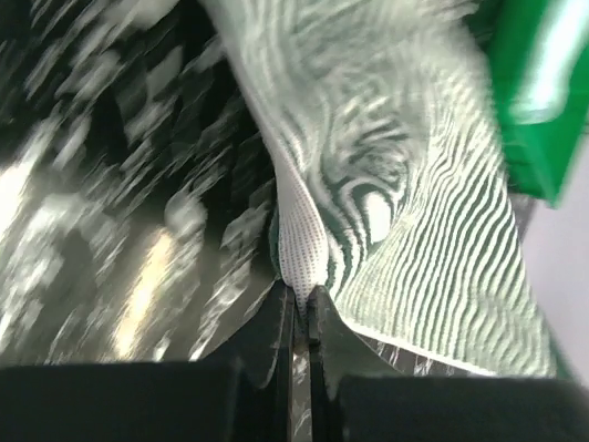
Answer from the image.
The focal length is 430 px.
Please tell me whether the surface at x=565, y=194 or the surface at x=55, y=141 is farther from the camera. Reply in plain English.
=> Of the surface at x=565, y=194 and the surface at x=55, y=141, the one with the larger depth is the surface at x=565, y=194.
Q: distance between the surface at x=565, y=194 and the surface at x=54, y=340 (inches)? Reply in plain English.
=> distance from the surface at x=565, y=194 to the surface at x=54, y=340 is roughly 39.1 in
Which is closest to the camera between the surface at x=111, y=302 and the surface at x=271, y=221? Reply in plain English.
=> Between the surface at x=111, y=302 and the surface at x=271, y=221, the one closer to the camera is the surface at x=111, y=302.
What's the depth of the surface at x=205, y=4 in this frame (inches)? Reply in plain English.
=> From the lens, the surface at x=205, y=4 is about 10.7 in away.
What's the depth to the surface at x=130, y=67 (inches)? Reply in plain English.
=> Relative to the camera, the surface at x=130, y=67 sits at a depth of 9.8 in.
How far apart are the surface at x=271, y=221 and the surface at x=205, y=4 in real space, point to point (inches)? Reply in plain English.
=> The distance of the surface at x=271, y=221 from the surface at x=205, y=4 is about 6.5 in.
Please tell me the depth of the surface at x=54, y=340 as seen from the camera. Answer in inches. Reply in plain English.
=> From the viewpoint of this photo, the surface at x=54, y=340 is 10.2 in away.
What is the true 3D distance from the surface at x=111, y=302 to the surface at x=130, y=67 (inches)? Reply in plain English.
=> The distance of the surface at x=111, y=302 from the surface at x=130, y=67 is about 5.7 in.
